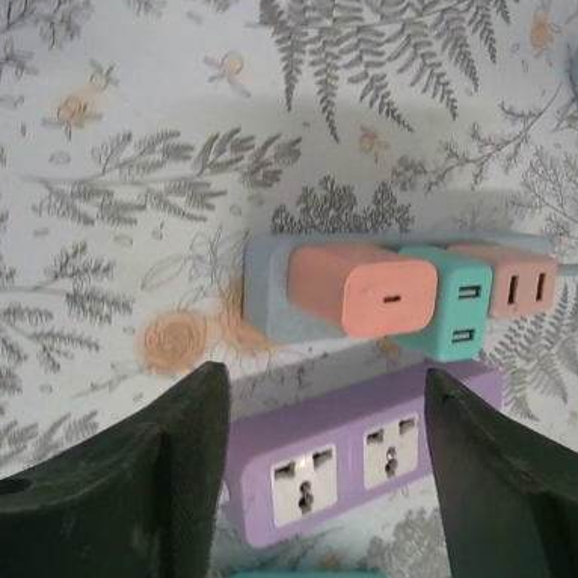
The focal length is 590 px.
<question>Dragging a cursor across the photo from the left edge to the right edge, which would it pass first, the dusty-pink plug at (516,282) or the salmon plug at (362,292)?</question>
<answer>the salmon plug</answer>
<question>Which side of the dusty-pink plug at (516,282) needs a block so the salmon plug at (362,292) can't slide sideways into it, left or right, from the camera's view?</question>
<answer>left</answer>
